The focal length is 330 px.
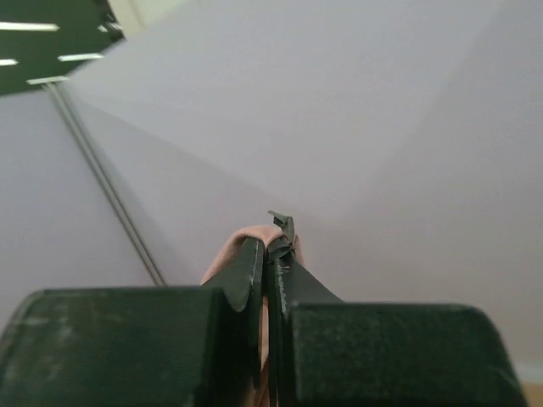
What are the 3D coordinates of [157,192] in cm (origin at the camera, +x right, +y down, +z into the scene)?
(-32.0, -3.1, 92.0)

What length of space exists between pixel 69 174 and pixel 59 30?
2651 mm

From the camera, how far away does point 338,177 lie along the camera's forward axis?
0.682 metres

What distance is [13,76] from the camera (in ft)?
9.468

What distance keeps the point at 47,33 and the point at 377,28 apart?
3216mm

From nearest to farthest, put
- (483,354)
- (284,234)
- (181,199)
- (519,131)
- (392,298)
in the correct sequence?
(483,354), (284,234), (519,131), (392,298), (181,199)

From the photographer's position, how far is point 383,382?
3.0 cm

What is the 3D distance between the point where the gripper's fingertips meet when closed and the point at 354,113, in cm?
52.2

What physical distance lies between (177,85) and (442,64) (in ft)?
1.734

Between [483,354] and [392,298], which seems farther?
[392,298]

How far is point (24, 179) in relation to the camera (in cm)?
79.5

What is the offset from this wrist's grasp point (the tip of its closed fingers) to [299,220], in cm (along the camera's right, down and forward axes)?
(6.5, 2.1, 61.8)

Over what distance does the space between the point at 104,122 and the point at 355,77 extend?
2.160 ft

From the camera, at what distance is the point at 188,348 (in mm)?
38

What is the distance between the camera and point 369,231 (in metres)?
0.707

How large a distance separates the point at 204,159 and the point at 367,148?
1.269 ft

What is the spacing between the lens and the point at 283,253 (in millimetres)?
119

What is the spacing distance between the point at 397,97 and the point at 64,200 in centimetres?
83.9

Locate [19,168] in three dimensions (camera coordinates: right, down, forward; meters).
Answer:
(-0.608, -0.084, 0.788)

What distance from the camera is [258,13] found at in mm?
599

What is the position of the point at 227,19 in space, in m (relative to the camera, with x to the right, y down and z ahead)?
(-0.085, -0.349, 0.625)

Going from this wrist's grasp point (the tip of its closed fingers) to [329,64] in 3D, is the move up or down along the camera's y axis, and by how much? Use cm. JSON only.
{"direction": "up", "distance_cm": 26.6}

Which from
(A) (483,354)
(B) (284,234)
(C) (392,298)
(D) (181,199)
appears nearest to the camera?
(A) (483,354)

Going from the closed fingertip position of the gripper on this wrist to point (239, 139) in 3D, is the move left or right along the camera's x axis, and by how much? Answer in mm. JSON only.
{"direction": "left", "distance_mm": 71}

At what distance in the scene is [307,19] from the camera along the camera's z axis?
1.876 ft

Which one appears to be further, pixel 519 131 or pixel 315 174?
pixel 315 174

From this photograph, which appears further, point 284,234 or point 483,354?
point 284,234
